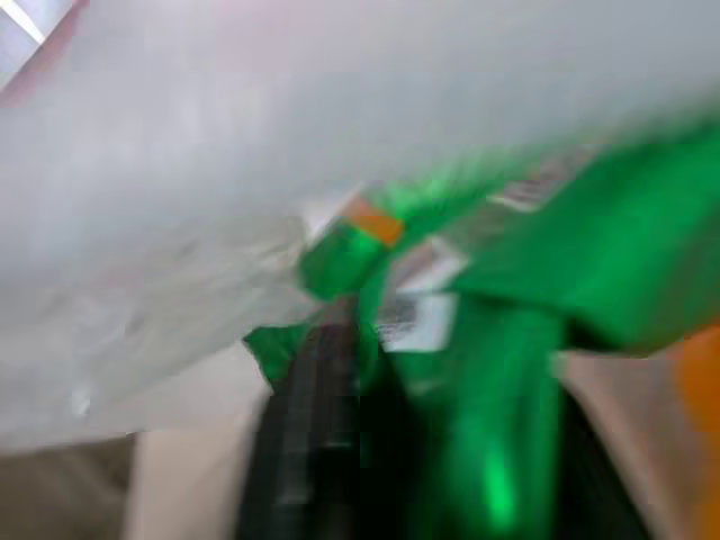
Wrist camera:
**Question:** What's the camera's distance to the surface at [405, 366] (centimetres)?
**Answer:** 7.6

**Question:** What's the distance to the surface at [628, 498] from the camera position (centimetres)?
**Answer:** 5.9

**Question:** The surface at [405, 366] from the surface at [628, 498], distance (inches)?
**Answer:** 1.4

